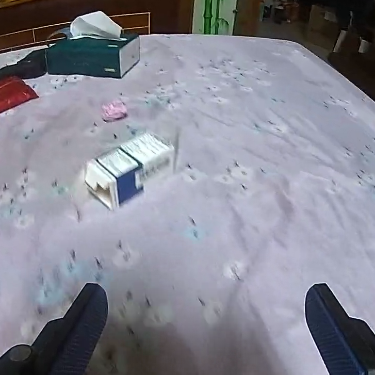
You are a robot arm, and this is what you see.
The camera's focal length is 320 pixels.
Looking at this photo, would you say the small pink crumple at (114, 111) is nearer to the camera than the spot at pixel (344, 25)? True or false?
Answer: True.
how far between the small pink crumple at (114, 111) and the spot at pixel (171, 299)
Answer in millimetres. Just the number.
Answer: 250
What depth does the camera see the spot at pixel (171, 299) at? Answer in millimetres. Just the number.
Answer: 214
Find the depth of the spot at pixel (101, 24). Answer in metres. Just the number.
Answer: 0.45
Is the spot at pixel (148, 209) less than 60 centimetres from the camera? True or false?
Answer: True.
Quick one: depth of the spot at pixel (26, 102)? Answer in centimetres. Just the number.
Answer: 42
